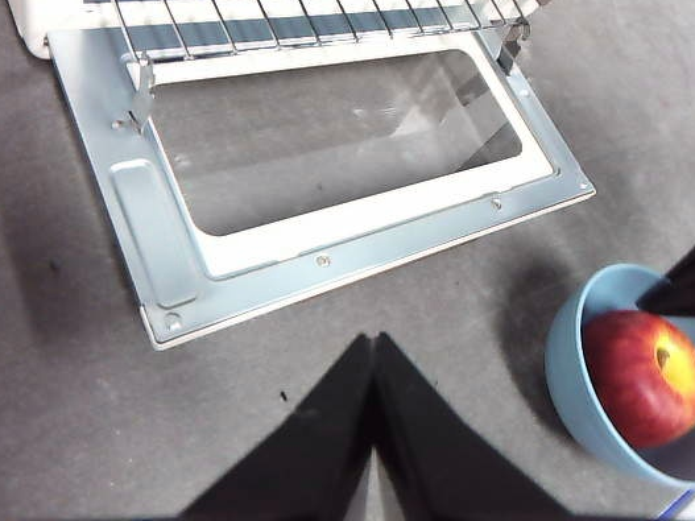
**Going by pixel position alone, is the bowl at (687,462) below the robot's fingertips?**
yes

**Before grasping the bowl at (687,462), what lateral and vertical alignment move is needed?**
6.5 inches to the right, 6.6 inches down

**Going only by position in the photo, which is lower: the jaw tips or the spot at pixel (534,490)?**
the spot at pixel (534,490)

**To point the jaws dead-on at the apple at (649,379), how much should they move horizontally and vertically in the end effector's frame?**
5.6 inches to the right, 4.9 inches down

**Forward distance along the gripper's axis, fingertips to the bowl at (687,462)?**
5.7 inches

